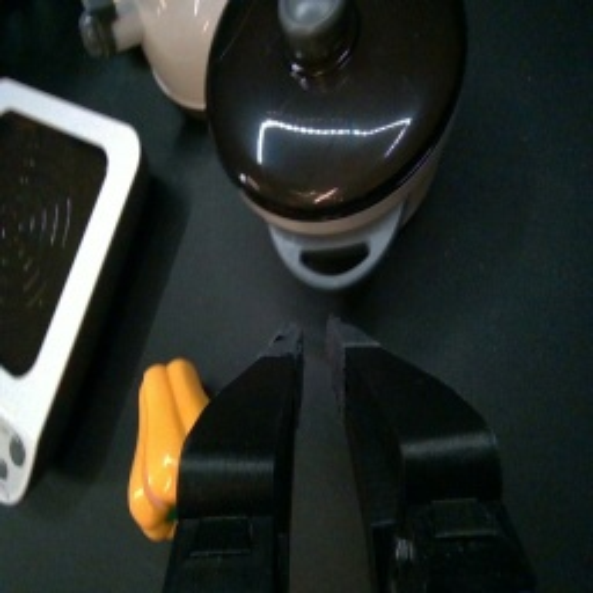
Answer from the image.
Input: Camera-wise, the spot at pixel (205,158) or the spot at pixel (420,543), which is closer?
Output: The spot at pixel (420,543)
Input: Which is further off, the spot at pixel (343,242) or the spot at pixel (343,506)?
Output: The spot at pixel (343,506)
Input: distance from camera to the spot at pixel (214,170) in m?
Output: 0.236 m
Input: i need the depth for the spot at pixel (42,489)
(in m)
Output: 0.226 m
